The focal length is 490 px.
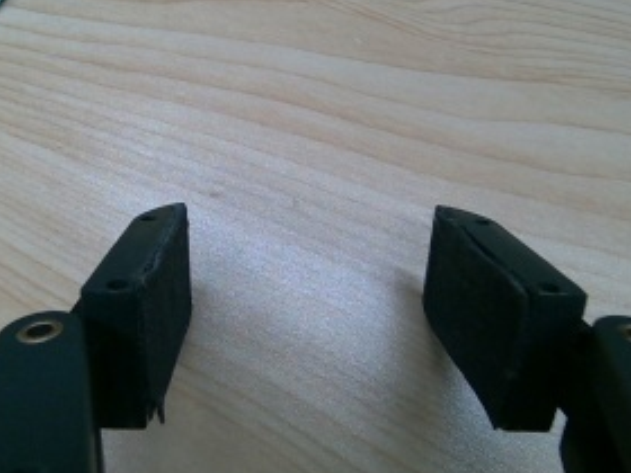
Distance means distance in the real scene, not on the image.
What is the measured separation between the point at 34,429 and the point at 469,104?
132 mm

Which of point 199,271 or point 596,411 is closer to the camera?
point 596,411

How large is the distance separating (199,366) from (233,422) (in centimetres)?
1.3

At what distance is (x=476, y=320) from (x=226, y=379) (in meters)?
0.051

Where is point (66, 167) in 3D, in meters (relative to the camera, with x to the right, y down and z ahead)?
(-0.065, -0.018, 0.121)

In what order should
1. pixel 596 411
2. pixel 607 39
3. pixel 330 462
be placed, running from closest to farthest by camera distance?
pixel 596 411, pixel 330 462, pixel 607 39

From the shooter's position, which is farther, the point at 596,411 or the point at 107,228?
the point at 107,228

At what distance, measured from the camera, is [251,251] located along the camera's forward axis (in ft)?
0.376

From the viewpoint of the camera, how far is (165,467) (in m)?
0.092

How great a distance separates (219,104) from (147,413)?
9.2cm

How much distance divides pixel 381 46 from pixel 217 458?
123 millimetres

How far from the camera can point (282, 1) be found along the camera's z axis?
15.8cm

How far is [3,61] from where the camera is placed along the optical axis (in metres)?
0.136

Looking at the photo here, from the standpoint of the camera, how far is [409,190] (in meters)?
0.127

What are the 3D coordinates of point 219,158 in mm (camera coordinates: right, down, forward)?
(-25, -20, 126)

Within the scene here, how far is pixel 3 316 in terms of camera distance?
102 mm

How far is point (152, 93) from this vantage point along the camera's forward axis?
0.135 m

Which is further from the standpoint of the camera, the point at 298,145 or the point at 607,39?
the point at 607,39

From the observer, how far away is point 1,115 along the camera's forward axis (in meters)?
0.127

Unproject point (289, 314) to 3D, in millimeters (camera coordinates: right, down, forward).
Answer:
(-6, 17, 109)

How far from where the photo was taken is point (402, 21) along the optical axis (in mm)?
158

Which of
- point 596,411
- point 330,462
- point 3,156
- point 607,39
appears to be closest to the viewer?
point 596,411

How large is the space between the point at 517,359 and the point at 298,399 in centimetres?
4.5
